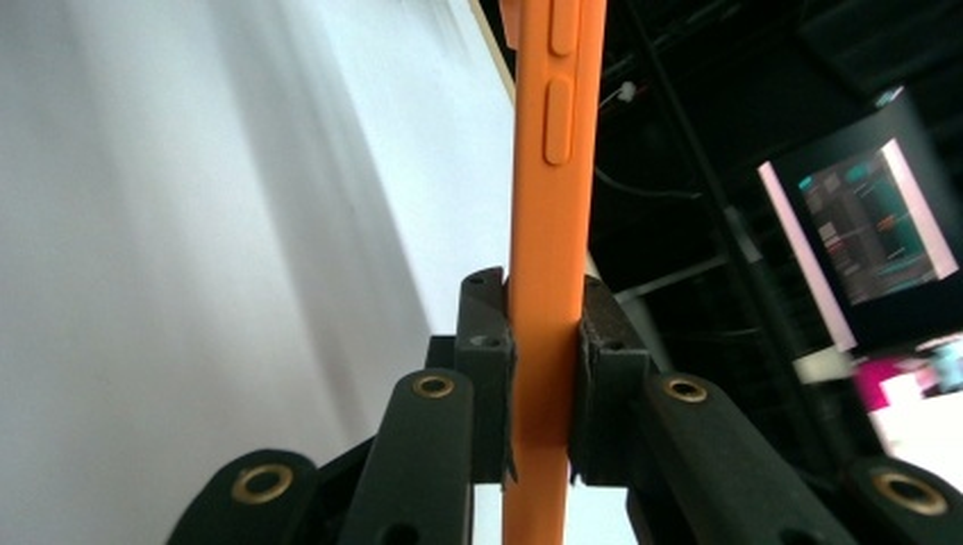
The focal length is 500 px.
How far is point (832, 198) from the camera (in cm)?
126.0
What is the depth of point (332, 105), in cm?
22.5
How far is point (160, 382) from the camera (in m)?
0.12
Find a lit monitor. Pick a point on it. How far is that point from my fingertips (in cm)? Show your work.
Where the fingertips would meet: pixel (520, 301), depth: about 11.2 cm
Lit monitor: pixel (871, 235), depth: about 124.1 cm
Ahead = object depth - fingertip depth = 124.1 - 11.2 = 112.9 cm
Right of the fingertips: about 97.9 cm
Down from the fingertips: about -10.1 cm
Distance = sqrt(ahead^2 + right^2 + down^2) = sqrt(112.9^2 + 97.9^2 + (-10.1)^2) = 149.8 cm
